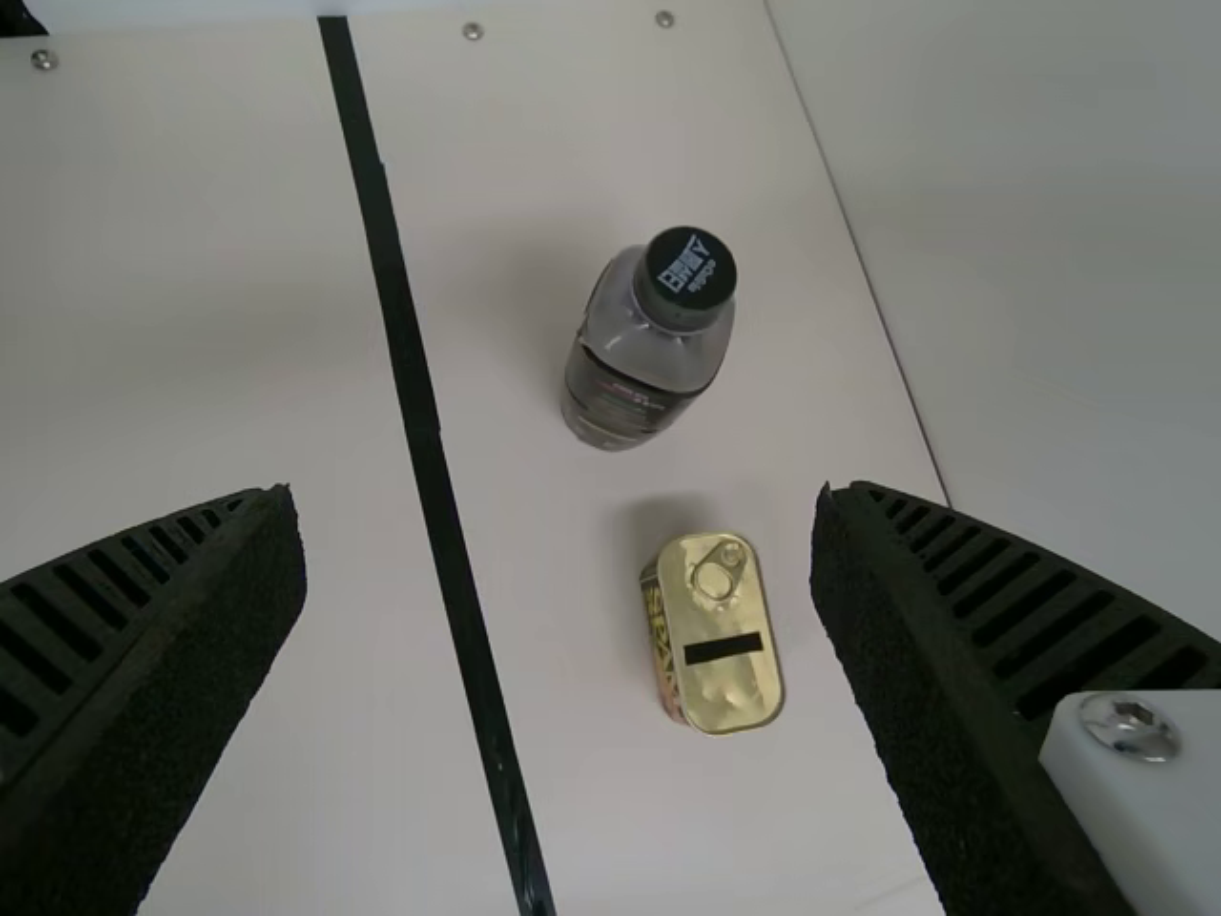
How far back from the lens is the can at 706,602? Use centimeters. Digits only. 38.6
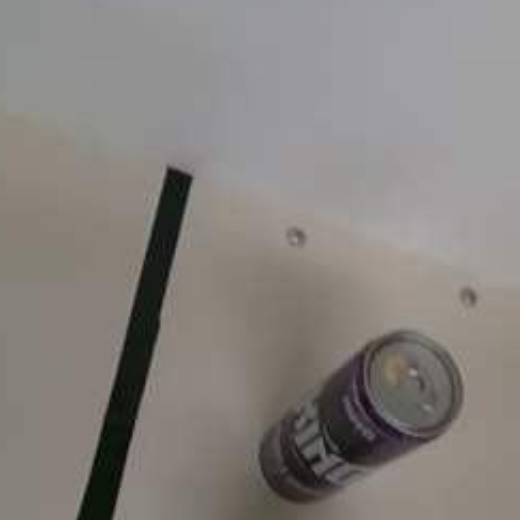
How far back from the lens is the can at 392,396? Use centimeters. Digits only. 40.2
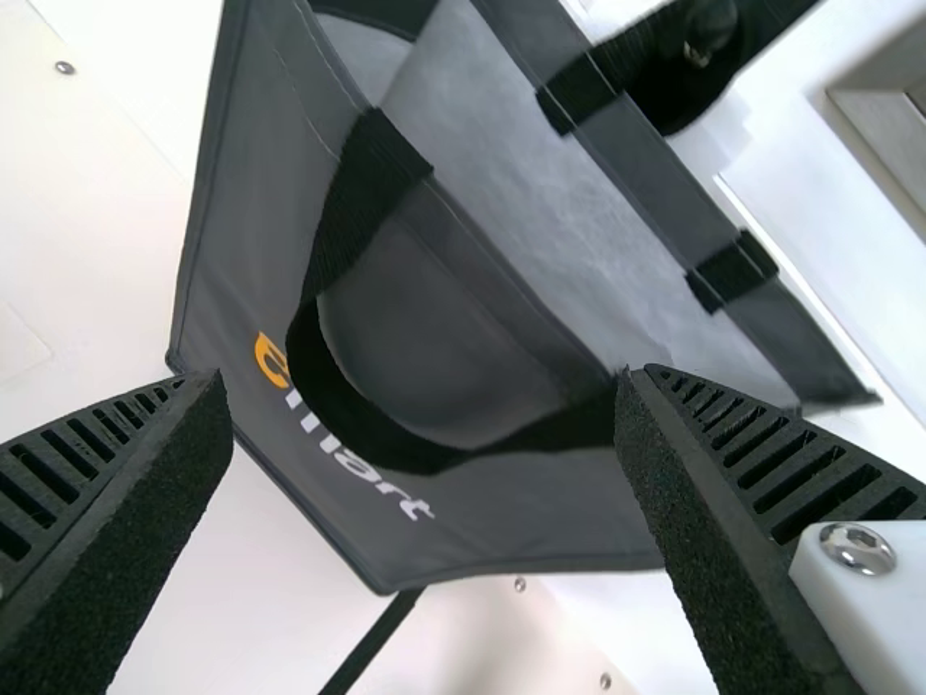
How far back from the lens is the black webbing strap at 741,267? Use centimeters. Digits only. 27.4
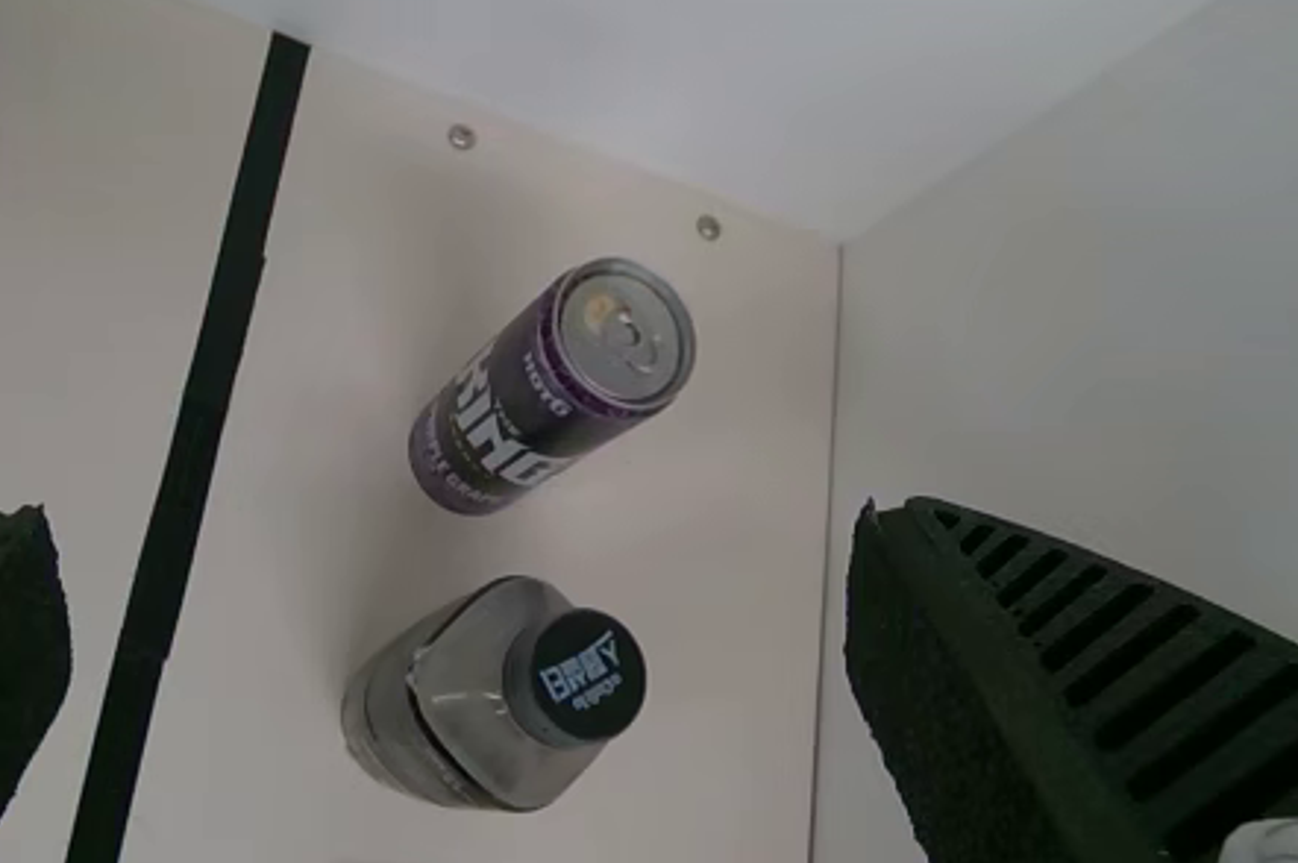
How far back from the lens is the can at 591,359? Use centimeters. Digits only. 38.2
